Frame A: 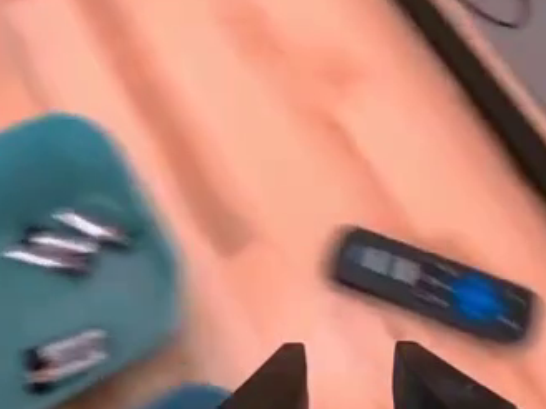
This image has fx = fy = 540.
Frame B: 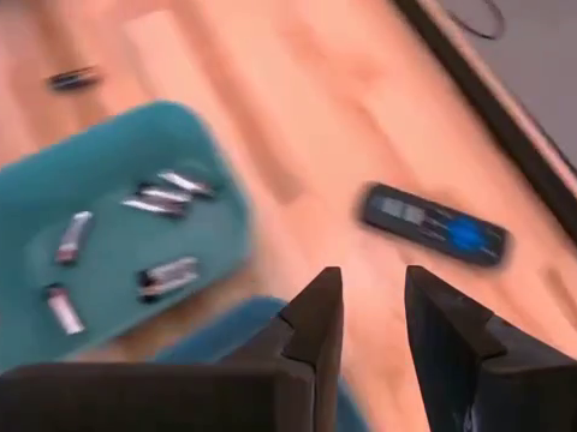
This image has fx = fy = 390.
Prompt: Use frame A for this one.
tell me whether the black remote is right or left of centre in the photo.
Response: Right

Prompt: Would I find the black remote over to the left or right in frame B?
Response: Right

